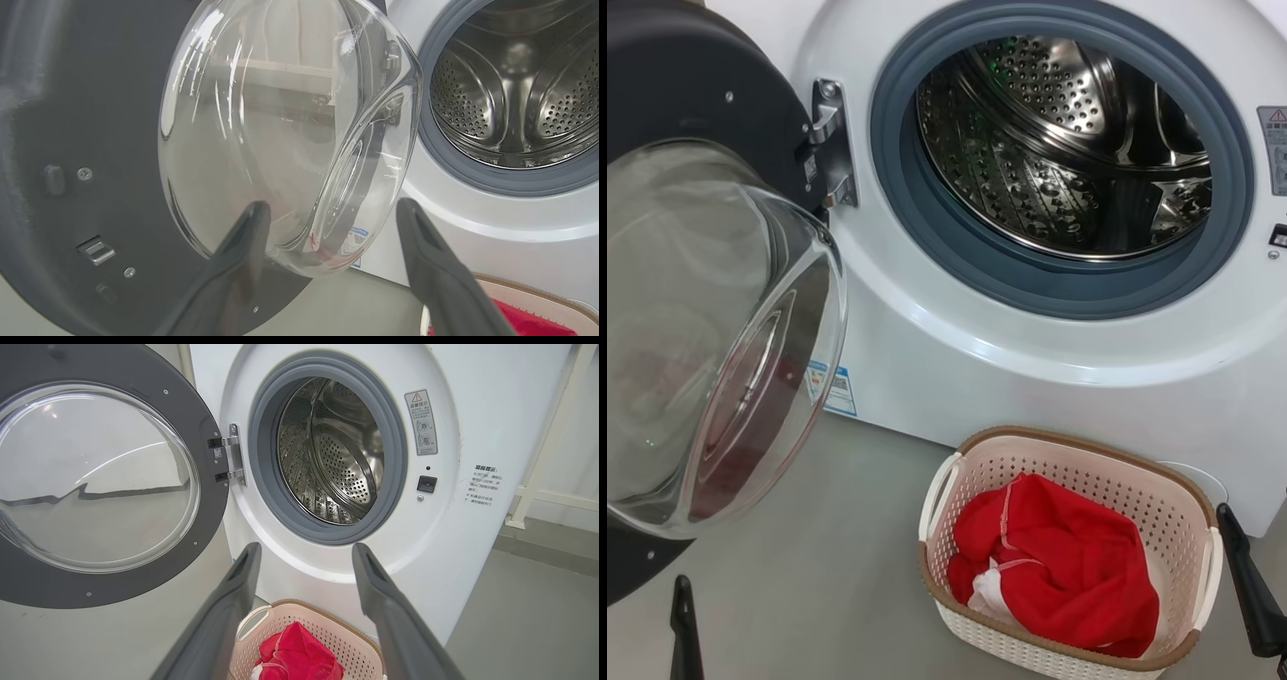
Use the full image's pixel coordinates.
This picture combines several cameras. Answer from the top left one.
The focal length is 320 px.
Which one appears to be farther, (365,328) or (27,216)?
(365,328)

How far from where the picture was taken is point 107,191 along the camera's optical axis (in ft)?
0.644

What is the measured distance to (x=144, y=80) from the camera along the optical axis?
194 mm

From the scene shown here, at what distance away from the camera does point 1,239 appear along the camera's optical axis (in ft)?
0.572

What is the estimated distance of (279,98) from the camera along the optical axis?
24.2cm

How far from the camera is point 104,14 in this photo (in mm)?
169

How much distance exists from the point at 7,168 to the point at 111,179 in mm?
46

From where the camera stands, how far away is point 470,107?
0.756 m

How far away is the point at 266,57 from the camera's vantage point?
9.19 inches

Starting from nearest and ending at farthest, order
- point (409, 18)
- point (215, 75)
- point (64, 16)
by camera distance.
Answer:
point (64, 16) < point (215, 75) < point (409, 18)

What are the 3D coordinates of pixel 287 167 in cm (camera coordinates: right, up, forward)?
(-0.9, 0.0, 25.0)

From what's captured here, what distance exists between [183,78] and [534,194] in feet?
1.710

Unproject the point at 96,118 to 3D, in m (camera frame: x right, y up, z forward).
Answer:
(-0.109, 0.027, 0.182)

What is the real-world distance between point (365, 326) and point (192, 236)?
1.630 ft

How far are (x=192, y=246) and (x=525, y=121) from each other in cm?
77.3

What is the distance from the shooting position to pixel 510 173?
1.626 feet

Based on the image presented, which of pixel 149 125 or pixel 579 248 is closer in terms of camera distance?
pixel 149 125
